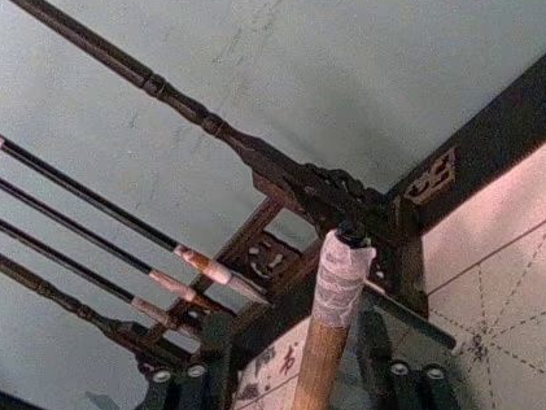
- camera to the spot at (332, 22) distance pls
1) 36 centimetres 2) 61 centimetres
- 1
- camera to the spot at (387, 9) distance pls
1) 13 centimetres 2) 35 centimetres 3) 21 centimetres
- 2
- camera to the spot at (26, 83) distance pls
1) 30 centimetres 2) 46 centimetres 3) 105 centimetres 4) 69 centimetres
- 2
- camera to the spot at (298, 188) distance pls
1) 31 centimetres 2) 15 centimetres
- 1
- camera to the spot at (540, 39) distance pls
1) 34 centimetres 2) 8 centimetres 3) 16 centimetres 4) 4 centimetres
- 1
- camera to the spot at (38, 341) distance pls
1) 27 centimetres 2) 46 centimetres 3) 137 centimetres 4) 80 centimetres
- 4
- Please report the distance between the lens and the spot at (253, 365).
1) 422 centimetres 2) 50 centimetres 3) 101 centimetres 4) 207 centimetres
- 2
